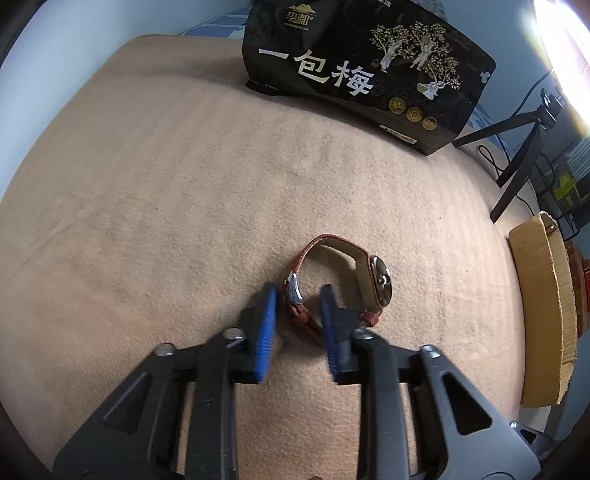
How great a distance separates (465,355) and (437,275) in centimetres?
7.6

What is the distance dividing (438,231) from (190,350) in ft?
0.651

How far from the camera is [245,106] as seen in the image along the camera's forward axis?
18.3 centimetres

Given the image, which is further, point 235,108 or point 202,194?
point 235,108

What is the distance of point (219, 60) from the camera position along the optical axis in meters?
0.216

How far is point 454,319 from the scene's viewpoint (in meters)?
0.138

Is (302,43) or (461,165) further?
(461,165)

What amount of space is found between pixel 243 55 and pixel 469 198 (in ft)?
0.967

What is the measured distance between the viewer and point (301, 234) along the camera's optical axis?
140 millimetres

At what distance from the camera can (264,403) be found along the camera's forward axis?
0.306ft

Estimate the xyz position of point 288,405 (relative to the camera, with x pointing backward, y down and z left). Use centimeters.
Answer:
(-9.5, 9.2, 0.4)

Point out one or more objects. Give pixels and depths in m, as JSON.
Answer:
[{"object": "black snack bag", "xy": [368, 70], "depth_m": 0.159}, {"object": "wristwatch", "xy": [342, 280], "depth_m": 0.133}]

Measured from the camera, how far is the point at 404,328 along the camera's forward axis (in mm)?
128

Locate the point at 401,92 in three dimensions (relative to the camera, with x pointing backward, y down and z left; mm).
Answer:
(-166, -130, -98)

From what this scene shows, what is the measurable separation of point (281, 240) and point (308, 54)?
0.168 m

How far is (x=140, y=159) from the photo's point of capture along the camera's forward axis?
0.443 ft

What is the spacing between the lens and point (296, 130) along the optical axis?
181mm

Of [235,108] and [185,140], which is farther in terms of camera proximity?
[235,108]
